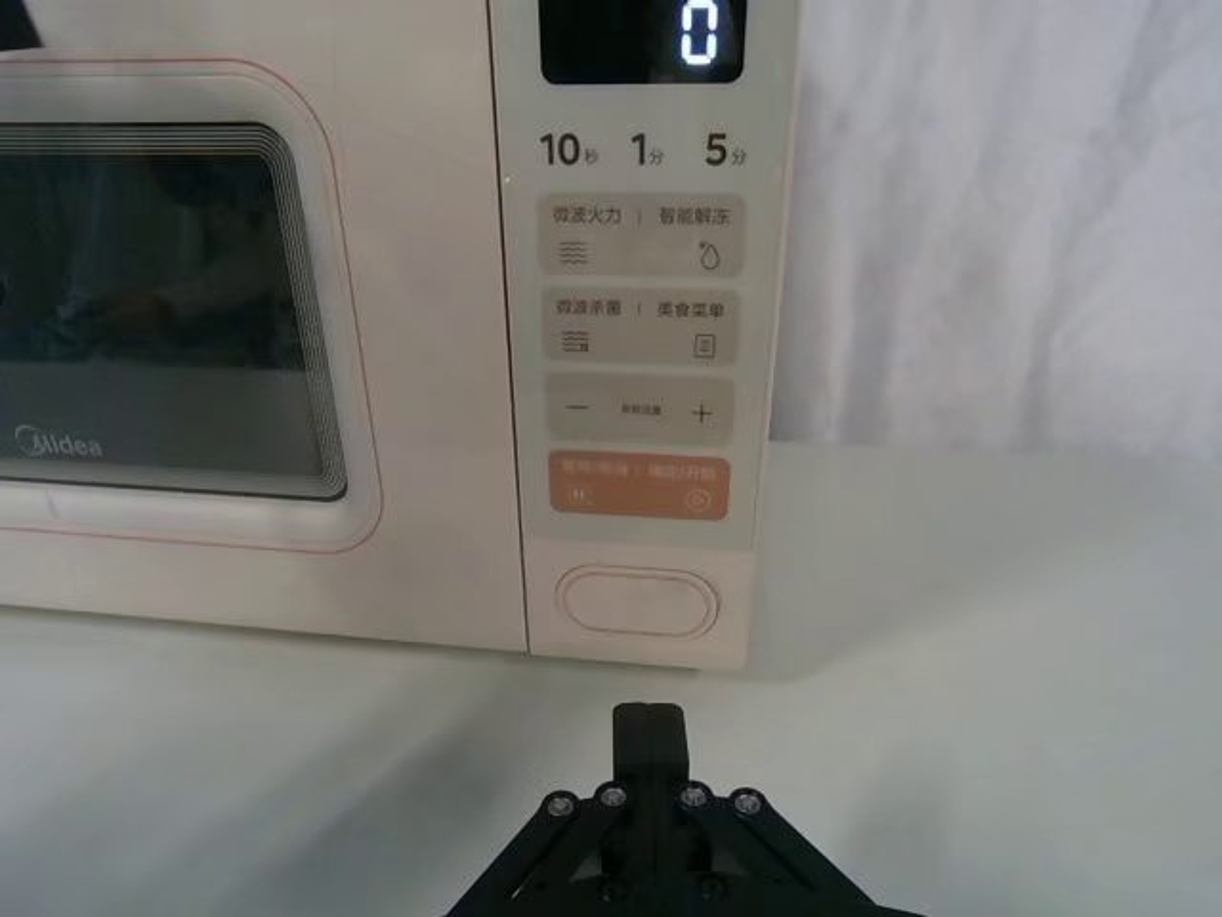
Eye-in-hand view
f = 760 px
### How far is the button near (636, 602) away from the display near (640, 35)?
In the real scene, the button near (636, 602) and the display near (640, 35) are separated by 17.4 cm, point to point.

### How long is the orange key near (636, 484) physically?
The real-world length of the orange key near (636, 484) comes to approximately 5.9 cm.

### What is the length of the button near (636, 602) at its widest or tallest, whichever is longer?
Lengthwise, the button near (636, 602) comes in at around 5.6 cm.

